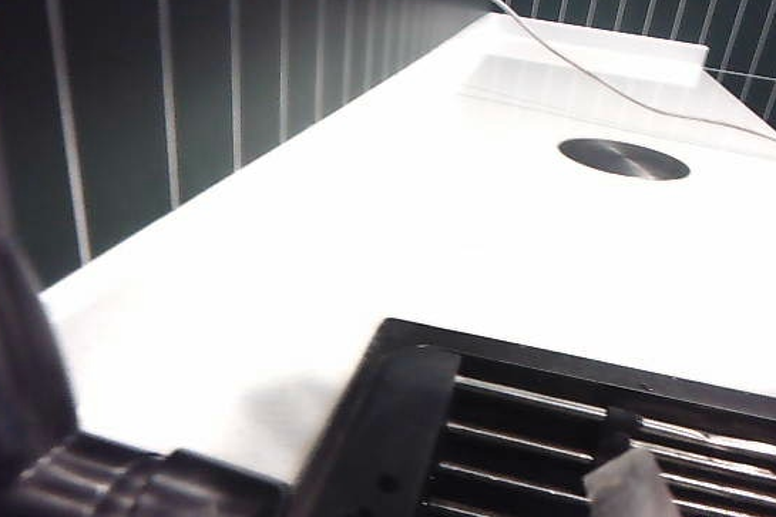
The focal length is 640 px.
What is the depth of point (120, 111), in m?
0.300
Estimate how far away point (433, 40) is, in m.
1.038
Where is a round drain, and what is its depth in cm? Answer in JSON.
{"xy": [604, 154], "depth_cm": 83.8}
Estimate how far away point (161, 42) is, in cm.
32.2
